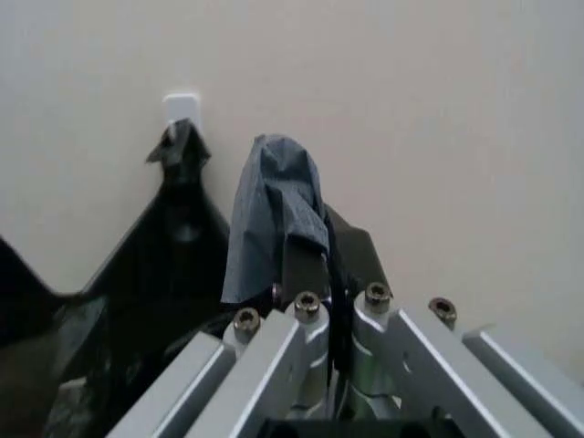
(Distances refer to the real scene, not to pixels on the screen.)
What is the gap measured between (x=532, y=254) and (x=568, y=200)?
67 mm

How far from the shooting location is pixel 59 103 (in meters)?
0.410

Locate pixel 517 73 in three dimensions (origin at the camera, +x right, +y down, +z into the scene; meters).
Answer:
(0.290, -0.141, 0.370)

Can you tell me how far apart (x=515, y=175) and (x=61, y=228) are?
64.1 centimetres

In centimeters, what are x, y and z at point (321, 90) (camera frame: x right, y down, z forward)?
(4.4, -12.9, 39.0)

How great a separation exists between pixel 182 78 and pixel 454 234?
15.90 inches

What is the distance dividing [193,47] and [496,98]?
15.59 inches

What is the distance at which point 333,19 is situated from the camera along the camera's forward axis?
0.375 metres

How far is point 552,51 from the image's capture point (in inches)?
14.32

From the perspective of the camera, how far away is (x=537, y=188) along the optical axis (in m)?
0.389

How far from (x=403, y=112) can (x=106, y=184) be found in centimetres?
41.9

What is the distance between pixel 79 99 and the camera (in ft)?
1.340

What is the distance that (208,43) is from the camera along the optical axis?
0.389 meters

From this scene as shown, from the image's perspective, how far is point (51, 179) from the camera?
0.427 metres

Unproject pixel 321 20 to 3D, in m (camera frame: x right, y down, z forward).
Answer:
(0.043, -0.192, 0.377)

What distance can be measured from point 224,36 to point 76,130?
23.3 cm

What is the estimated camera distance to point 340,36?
1.240 ft

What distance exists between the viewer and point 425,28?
370 mm
